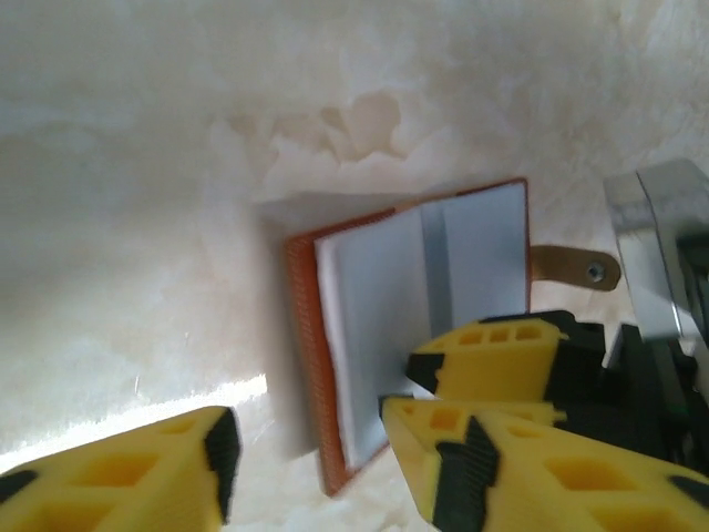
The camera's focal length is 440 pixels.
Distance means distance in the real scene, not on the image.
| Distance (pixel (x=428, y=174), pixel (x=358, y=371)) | 3.7 in. |
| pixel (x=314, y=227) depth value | 6.6 in. |
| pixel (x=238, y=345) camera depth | 6.1 in. |
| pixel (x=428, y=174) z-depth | 7.8 in. |
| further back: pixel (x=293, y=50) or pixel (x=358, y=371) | Pixel (x=358, y=371). |
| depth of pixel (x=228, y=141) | 5.6 in. |
